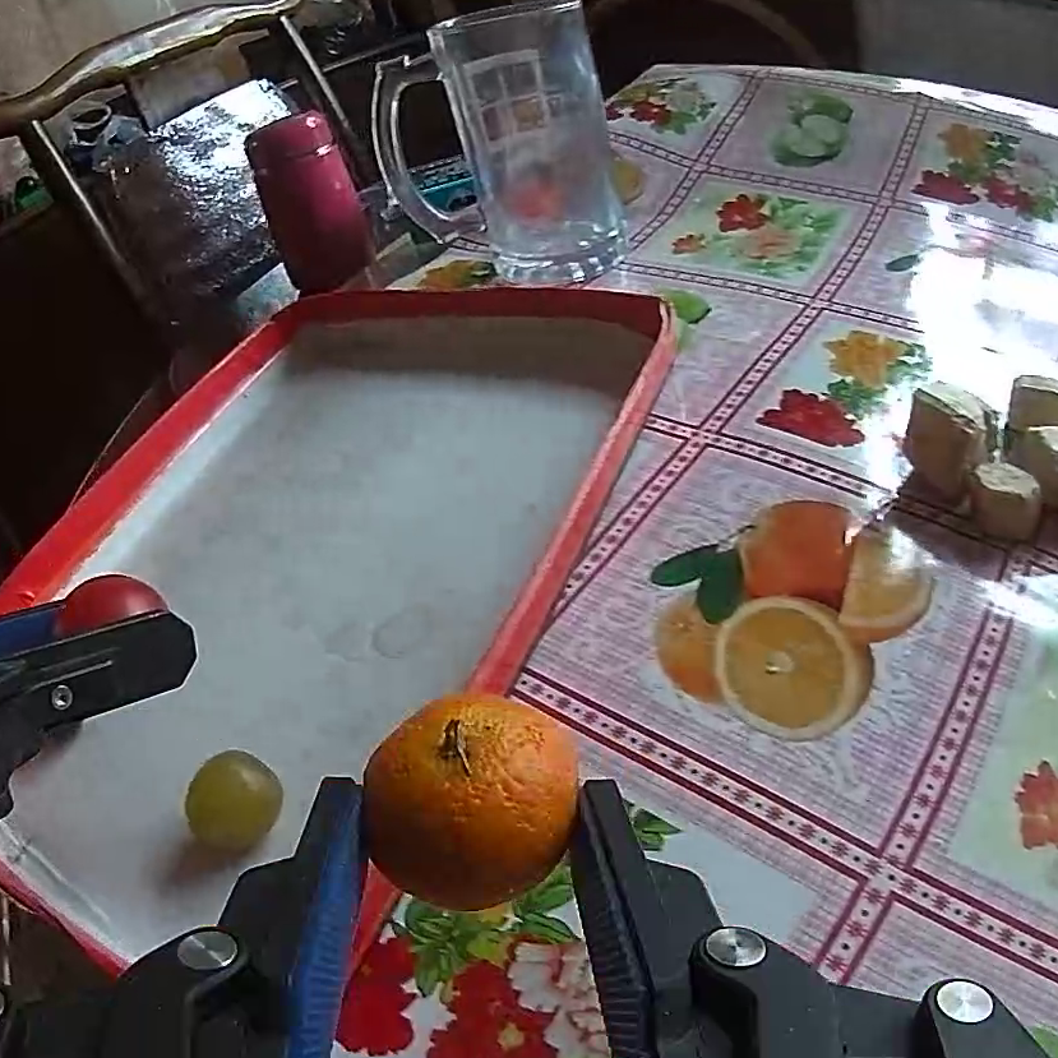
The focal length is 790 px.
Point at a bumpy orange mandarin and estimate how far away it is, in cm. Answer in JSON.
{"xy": [472, 799], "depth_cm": 10.6}
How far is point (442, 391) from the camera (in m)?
0.339
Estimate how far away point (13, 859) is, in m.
0.220
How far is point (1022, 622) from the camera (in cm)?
18.9
